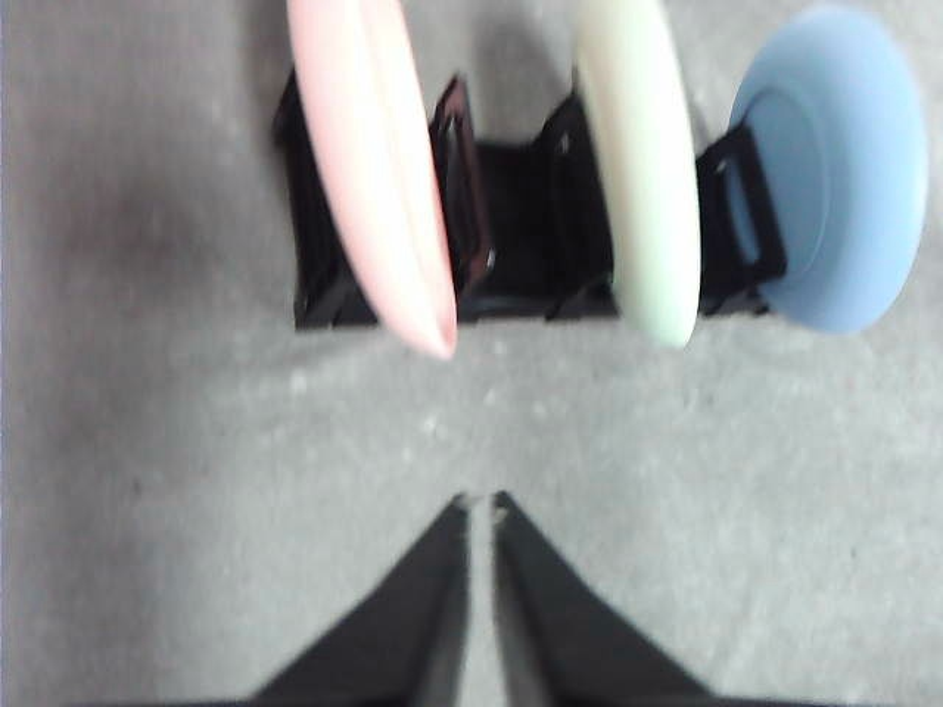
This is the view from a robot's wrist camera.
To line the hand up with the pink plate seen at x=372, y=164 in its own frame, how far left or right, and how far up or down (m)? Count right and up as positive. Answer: (-0.036, 0.053)
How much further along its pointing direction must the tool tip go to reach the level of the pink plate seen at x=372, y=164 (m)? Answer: 0.115
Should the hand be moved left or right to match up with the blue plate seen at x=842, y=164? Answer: right
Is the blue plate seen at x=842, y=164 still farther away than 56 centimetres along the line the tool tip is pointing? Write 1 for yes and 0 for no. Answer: 0
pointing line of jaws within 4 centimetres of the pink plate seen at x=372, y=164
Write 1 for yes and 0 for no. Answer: 0
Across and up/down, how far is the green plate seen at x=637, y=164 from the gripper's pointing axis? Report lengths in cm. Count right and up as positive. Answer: (6.5, 4.7)
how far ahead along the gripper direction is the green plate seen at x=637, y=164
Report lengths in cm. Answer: 19.4
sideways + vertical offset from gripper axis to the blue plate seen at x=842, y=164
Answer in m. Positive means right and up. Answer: (0.199, 0.039)
